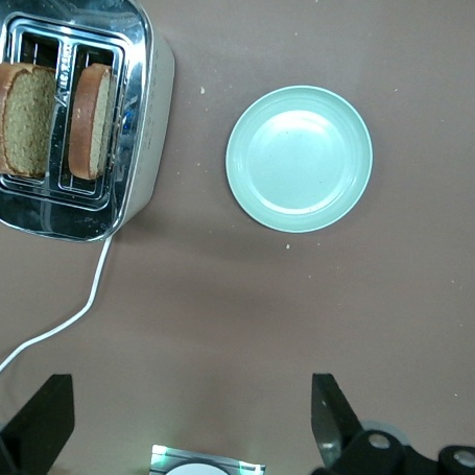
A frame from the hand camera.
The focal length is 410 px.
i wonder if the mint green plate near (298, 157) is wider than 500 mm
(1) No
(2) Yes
1
